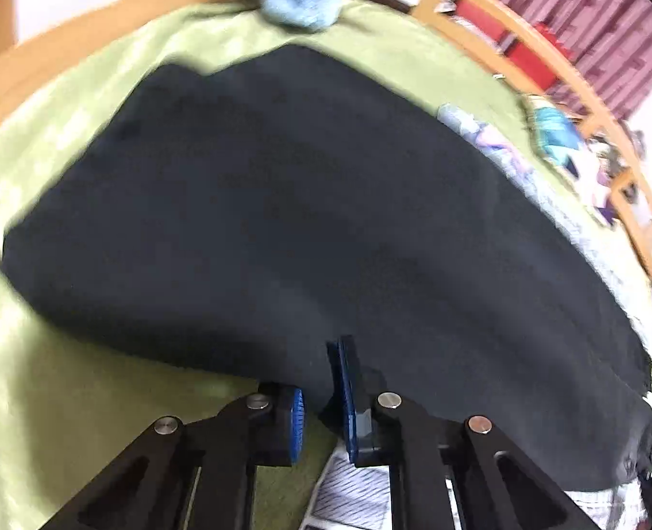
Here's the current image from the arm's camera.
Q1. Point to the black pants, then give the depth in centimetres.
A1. <306, 222>, 13.8 cm

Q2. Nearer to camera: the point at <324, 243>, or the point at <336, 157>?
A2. Out of the point at <324, 243> and the point at <336, 157>, closest to the camera is the point at <324, 243>.

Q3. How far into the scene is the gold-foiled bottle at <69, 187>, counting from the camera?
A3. I'd need a view that shows the gold-foiled bottle, and this one doesn't.

